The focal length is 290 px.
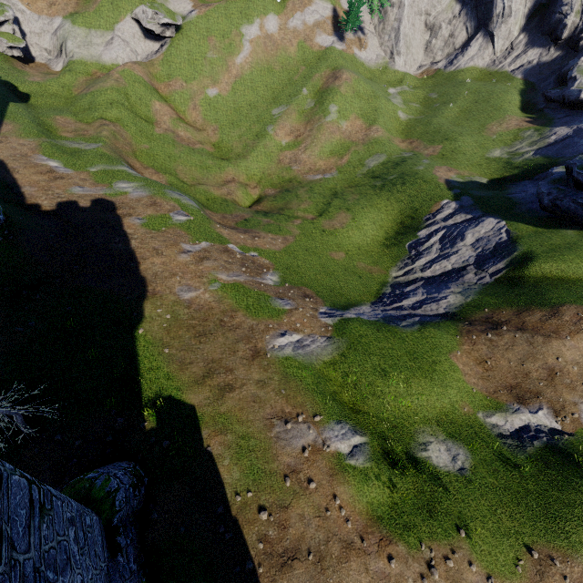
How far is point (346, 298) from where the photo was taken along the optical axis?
1061 inches

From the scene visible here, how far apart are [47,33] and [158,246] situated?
50.4 m

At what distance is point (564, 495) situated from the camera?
1343 centimetres

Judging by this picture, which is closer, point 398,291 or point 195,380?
point 195,380

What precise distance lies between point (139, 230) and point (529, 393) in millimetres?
30318

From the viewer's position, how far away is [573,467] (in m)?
14.2

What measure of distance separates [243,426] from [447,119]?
58.2 m

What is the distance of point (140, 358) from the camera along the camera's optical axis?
54.1 ft

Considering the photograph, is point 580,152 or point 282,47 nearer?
point 580,152

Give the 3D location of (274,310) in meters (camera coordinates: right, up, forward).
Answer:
(-1.23, -1.37, 21.31)

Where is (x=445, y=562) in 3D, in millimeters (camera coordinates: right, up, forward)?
(6149, -10793, 11609)

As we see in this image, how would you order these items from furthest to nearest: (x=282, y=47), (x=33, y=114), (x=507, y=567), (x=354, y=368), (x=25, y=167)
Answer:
(x=282, y=47) → (x=33, y=114) → (x=25, y=167) → (x=354, y=368) → (x=507, y=567)

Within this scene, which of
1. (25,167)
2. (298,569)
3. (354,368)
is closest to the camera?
(298,569)

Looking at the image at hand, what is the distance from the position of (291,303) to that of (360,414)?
939cm

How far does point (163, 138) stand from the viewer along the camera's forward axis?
136 feet

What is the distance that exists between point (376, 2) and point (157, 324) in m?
68.6

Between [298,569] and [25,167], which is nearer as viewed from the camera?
[298,569]

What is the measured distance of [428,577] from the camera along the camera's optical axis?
1120cm

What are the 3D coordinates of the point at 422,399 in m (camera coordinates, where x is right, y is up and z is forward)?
(7.73, -6.38, 17.23)

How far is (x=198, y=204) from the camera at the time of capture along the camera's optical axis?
1270 inches

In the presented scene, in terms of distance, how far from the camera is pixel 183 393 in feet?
49.7

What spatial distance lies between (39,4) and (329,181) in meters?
52.9

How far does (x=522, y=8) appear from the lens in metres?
52.2
